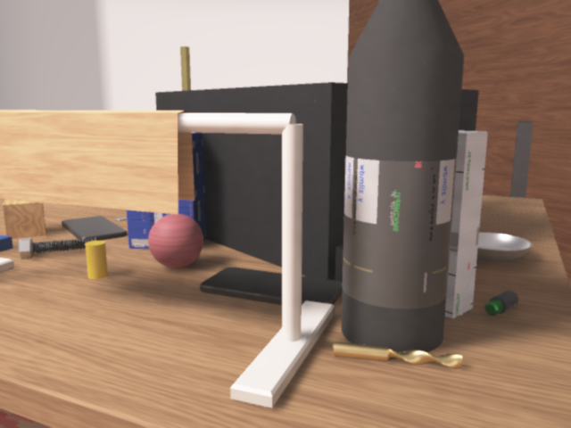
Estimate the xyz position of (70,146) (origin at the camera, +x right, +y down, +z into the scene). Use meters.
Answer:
(-0.184, -0.058, 0.419)

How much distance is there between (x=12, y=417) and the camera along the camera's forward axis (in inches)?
64.46

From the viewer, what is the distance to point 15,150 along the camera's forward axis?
442mm

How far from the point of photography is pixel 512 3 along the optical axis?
10.703 feet

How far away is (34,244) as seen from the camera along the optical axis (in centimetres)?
64.4

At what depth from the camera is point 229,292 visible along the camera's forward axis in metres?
0.51

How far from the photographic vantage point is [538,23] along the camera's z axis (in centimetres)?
308.3

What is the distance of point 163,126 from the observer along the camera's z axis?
38.5 cm

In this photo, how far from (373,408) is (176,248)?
12.77 inches

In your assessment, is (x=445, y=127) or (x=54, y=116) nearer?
(x=445, y=127)

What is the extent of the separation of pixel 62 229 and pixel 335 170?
503 mm

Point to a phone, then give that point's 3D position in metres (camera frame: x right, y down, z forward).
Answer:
(268,286), at (-0.018, 0.077, 0.518)

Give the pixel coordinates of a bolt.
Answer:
(32, 248)

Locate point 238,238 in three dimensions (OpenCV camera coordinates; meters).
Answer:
(-0.064, 0.034, 0.672)

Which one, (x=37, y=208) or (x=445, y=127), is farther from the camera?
(x=37, y=208)

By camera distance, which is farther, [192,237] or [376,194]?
[192,237]

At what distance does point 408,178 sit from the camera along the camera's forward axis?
14.17 inches

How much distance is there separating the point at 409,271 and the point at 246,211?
1.032 feet

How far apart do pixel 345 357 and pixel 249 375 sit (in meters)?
0.09
